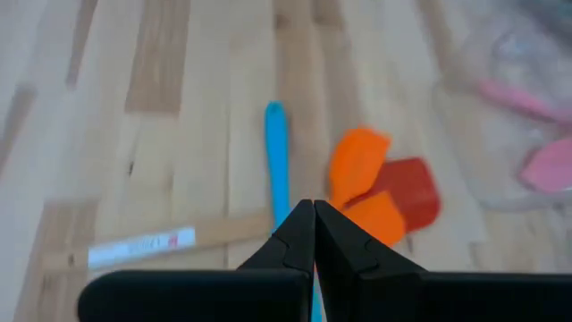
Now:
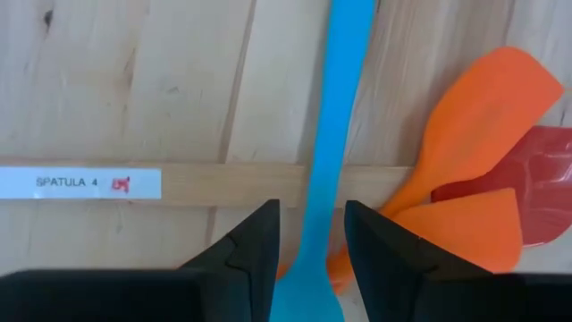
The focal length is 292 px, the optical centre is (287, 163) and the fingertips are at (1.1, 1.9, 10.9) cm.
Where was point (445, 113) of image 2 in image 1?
[336, 163]
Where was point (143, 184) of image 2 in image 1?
[185, 237]
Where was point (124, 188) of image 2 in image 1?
[175, 241]
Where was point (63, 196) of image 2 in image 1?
[141, 252]
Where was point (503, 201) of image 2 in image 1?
[384, 197]
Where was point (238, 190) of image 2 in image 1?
[238, 228]
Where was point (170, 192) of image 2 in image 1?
[200, 238]
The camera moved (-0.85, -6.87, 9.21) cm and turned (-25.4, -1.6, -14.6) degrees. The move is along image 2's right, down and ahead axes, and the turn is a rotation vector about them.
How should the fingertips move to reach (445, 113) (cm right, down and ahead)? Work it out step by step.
In image 1: (336, 163)
Lens distortion: small
Without the rotation = (336, 163) rotated by (25.4, 1.6, 14.6) degrees = (366, 41)
Parallax in x = 366 - 445 = -79 px
Pixels from centre = 366 - 287 = 79 px
Depth = (focal length * move right - pixels from centre * move ahead) / parallax = (292 * (-0.85) - 79 * 9.21) / (-79) = (-248.2 - 727.59) / (-79) = -975.79 / (-79) = 12.4 cm
Right of the camera = (x - centre x) * depth / focal length = (445 - 287) * 12.4 / 292 = 6.7 cm
Down from the camera = (y - centre y) * depth / focal length = (113 - 163) * 12.4 / 292 = -2.1 cm
From the fingertips = (right, down, depth) - fingertips = (6.7, -2.1, 12.4) - (1.1, 1.9, 10.9) = (5.6, -4.0, 1.5) cm
Between the fingers? no
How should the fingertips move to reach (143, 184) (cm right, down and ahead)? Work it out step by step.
In image 1: (185, 237)
Lens distortion: small
Without the rotation = (185, 237) rotated by (25.4, 1.6, 14.6) degrees = (195, 79)
Parallax in y = 79 - 184 = -105 px
Pixels from centre = 79 - 163 = -84 px
Depth = (focal length * move down - pixels from centre * move ahead) / parallax = (292 * (-6.87) - (-84) * 9.21) / (-105) = (-2006.04 - (-773.64)) / (-105) = -1232.4 / (-105) = 11.7 cm
Right of the camera = (x - centre x) * depth / focal length = (143 - 287) * 11.7 / 292 = -5.8 cm
Down from the camera = (y - centre y) * depth / focal length = (184 - 163) * 11.7 / 292 = 0.8 cm
From the fingertips = (right, down, depth) - fingertips = (-5.8, 0.8, 11.7) - (1.1, 1.9, 10.9) = (-6.9, -1.1, 0.8) cm
Between the fingers? no
